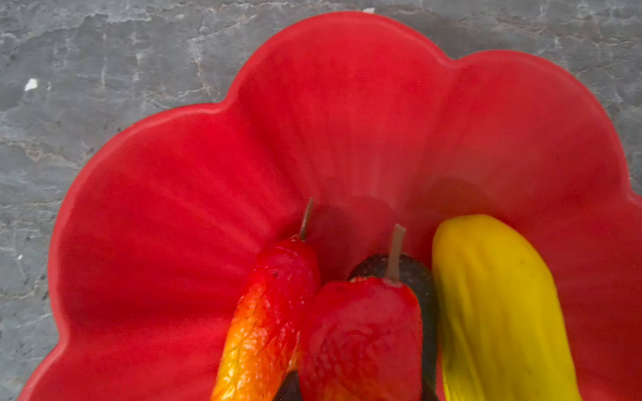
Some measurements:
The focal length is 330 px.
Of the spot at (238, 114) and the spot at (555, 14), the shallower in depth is the spot at (238, 114).
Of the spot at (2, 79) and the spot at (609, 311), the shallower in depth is the spot at (609, 311).
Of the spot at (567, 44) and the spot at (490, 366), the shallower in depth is the spot at (490, 366).
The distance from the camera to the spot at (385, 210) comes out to 0.164 metres.
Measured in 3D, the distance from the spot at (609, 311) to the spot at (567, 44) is 0.140 metres.
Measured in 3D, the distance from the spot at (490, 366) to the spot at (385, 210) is 0.078 metres.
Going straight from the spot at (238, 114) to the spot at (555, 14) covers 0.189 metres.
